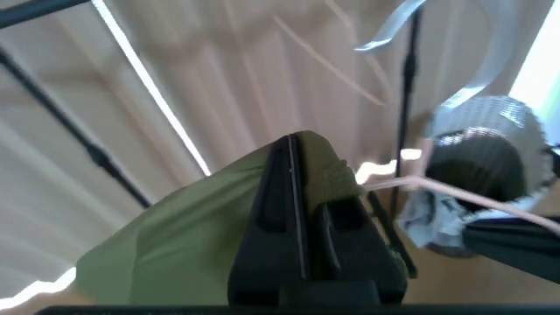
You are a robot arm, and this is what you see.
(1) Pick the farther one: the spot at <67, 185> or the spot at <502, 79>.
Solution: The spot at <502, 79>.
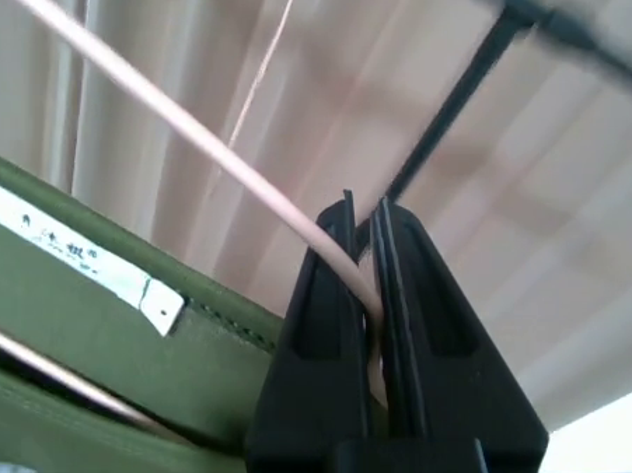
(2) Pick the farther one: the spot at <259, 79> or the spot at <596, 416>.
Solution: The spot at <596, 416>.
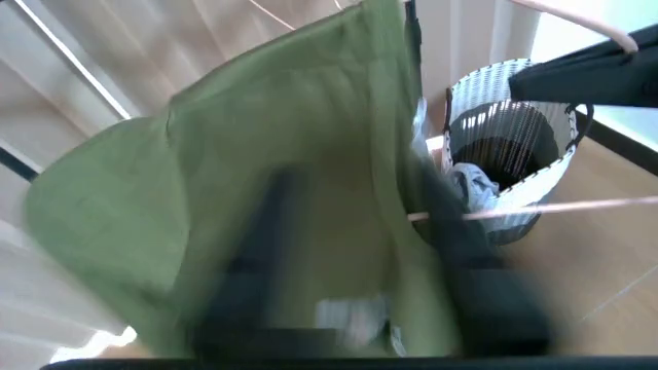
(3) Pick the farther one: the spot at <166, 70> or the spot at <28, 50>.
Solution: The spot at <166, 70>.
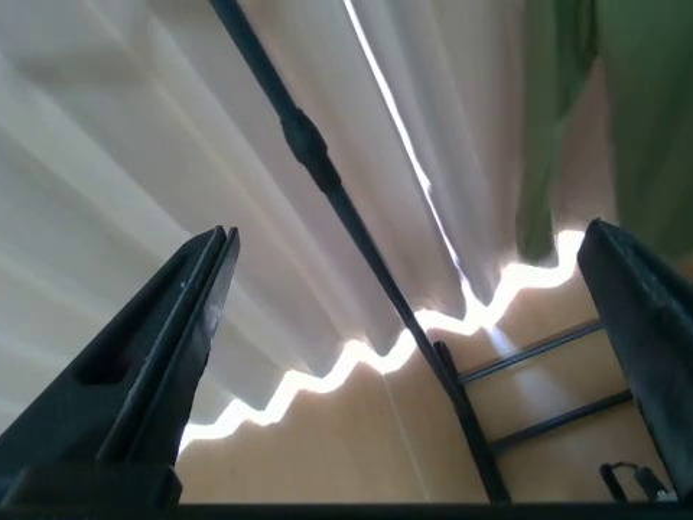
(4) Pick the farther one: the spot at <201, 493> or the spot at <257, 139>.
Solution: The spot at <201, 493>.
